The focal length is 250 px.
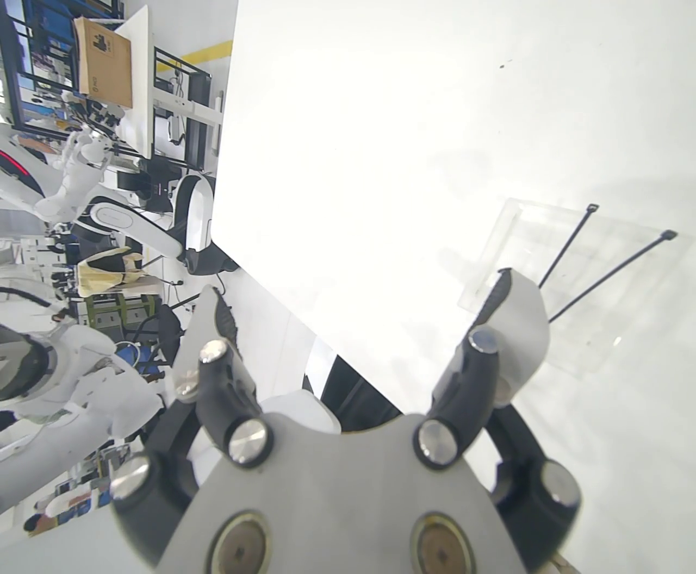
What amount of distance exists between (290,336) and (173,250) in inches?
33.84

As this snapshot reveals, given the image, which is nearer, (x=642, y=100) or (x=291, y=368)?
(x=642, y=100)

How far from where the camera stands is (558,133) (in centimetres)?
18.9

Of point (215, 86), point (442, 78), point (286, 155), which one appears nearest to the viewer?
point (442, 78)

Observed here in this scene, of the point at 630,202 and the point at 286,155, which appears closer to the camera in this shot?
the point at 630,202

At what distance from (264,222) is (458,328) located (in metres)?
0.400

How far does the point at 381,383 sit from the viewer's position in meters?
0.321

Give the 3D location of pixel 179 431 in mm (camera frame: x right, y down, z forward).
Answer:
(-56, 49, 73)

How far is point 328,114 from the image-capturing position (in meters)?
0.340

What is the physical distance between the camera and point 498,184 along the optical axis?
218 millimetres

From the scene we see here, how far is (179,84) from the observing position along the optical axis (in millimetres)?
2262

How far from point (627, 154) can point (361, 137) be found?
253 millimetres

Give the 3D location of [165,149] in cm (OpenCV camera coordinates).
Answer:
(-205.7, -122.9, 248.5)

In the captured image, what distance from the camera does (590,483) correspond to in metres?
0.187

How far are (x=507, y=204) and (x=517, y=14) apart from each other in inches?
5.99

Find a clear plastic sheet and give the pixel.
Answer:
(522, 228)

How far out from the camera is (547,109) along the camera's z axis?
0.191 metres

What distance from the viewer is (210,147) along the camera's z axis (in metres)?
2.190
